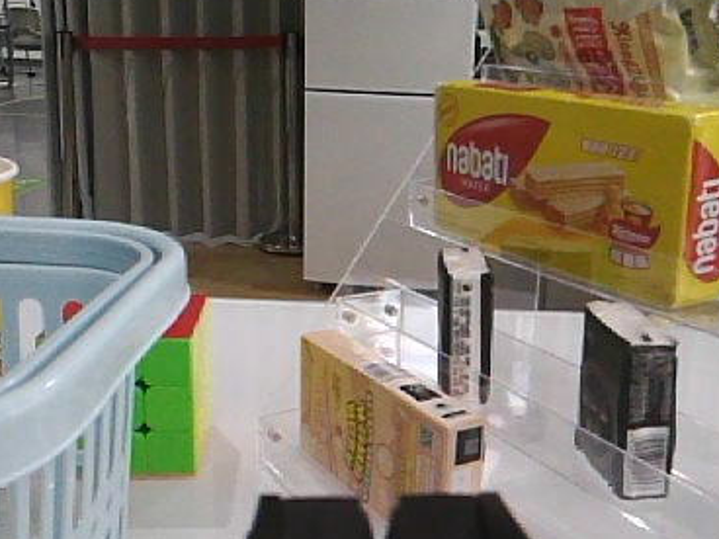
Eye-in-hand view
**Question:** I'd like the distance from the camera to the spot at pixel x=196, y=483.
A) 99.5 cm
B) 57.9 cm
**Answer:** B

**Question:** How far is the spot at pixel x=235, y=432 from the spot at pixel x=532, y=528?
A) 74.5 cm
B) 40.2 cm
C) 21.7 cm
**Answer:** C

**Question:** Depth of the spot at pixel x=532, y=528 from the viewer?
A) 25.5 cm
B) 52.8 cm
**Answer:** B

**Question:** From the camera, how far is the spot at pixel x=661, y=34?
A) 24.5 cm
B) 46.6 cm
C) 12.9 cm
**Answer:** B

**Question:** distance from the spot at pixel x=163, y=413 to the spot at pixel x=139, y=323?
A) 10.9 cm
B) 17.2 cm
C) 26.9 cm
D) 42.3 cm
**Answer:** C

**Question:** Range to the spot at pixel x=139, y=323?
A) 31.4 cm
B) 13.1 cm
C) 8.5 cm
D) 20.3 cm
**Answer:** A

